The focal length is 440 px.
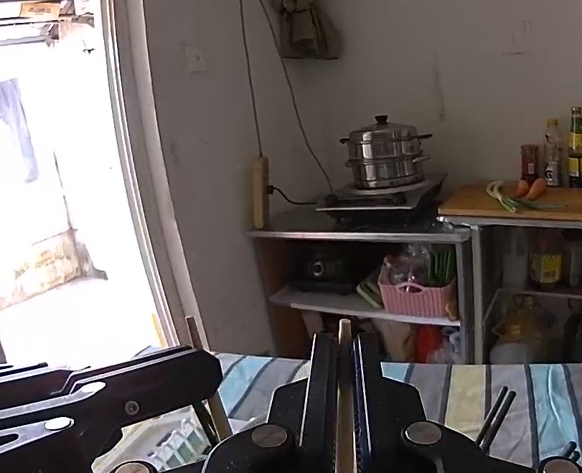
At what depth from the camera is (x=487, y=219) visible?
1.05m

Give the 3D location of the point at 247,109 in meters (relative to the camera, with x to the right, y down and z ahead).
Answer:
(-0.151, -0.429, 1.458)

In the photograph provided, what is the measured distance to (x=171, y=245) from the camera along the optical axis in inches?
51.95

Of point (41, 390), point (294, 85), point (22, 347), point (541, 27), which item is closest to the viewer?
point (41, 390)

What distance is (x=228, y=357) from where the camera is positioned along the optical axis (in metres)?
0.67

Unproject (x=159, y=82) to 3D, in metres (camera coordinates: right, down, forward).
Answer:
(-0.389, -0.442, 1.194)

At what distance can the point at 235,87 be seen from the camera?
55.45 inches

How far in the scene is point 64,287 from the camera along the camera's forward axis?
11.491 ft

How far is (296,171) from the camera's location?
1.68 meters

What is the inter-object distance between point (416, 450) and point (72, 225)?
4080mm

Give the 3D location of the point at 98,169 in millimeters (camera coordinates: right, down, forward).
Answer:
(-1340, -455, 2840)

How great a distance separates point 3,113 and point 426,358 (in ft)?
8.71

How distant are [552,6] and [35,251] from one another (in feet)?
12.68

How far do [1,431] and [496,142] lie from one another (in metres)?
1.56

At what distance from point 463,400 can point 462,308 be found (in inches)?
30.03

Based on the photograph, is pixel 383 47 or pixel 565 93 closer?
pixel 565 93

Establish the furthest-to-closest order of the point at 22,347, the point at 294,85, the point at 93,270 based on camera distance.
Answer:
the point at 93,270, the point at 22,347, the point at 294,85

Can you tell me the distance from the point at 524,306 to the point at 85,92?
9.366 feet

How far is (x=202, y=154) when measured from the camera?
4.363 feet

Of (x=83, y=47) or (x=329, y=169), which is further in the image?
(x=83, y=47)

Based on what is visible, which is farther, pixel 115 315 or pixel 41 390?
pixel 115 315

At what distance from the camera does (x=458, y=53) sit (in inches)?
54.17

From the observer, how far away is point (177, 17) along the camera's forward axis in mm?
1203
